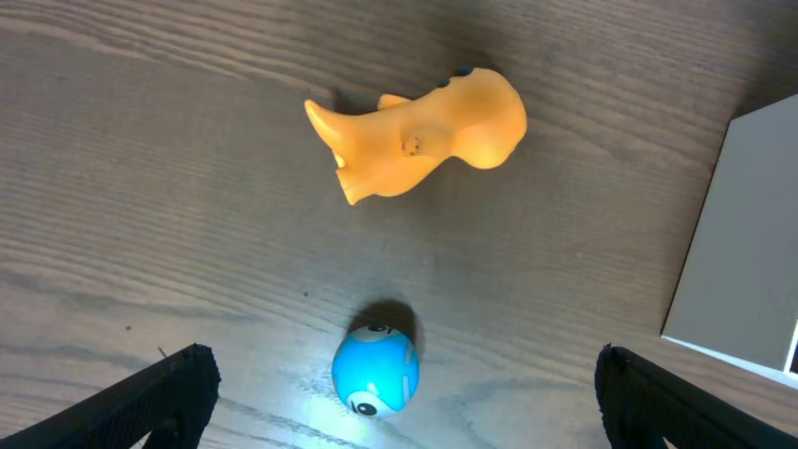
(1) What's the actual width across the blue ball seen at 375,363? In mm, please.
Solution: About 56 mm.
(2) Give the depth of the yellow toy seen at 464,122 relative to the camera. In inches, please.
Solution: About 10.3 in.
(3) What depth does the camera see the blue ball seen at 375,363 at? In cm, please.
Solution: About 25.2 cm.
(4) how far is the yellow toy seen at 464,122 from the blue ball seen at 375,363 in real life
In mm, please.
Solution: About 163 mm.
